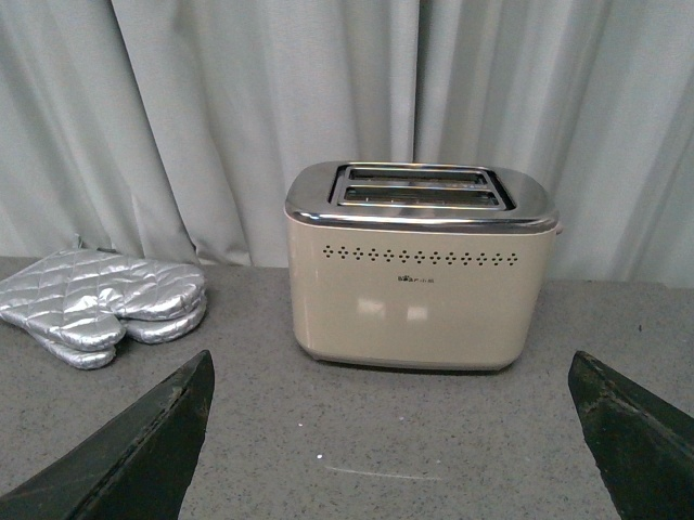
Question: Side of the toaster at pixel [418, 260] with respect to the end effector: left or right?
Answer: Right

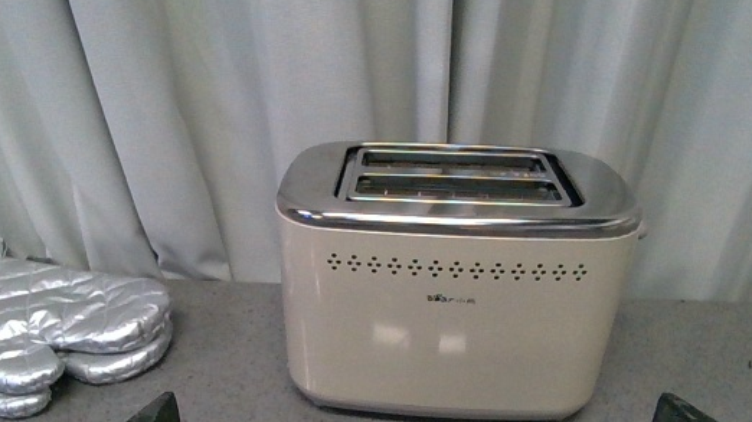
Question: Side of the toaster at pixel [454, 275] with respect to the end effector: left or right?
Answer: Right

